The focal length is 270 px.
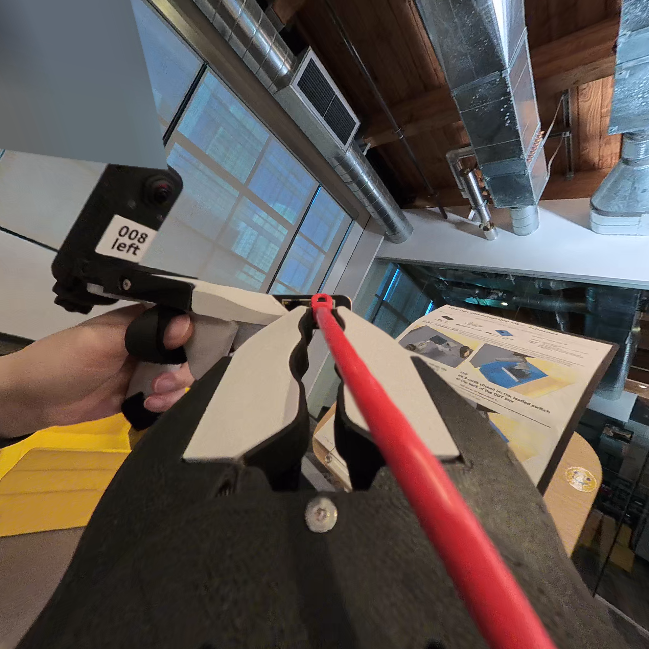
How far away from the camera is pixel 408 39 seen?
2.14m

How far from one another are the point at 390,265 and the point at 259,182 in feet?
8.64

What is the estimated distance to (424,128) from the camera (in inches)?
96.04

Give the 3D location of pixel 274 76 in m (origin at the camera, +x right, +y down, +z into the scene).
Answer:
(-0.388, -1.915, 2.115)

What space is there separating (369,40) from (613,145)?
7.121ft

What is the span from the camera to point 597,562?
2733 millimetres

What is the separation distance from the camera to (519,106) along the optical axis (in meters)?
1.64

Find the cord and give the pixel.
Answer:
[404,442]

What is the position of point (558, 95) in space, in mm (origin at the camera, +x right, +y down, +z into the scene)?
(1742, -1695, 2027)

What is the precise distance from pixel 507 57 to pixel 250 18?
1.68m

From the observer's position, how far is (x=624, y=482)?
331.1 centimetres

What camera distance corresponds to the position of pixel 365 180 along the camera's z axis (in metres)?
2.88

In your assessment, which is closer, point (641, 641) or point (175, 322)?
point (175, 322)

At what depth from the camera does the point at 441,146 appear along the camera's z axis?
2.93m

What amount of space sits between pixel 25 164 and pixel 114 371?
2.87 m

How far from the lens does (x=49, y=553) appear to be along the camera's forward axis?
26.9 centimetres

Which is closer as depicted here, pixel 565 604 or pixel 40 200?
pixel 565 604

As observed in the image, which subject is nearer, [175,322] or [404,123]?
[175,322]

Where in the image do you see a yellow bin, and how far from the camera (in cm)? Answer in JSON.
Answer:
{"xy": [60, 478], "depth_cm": 27.4}
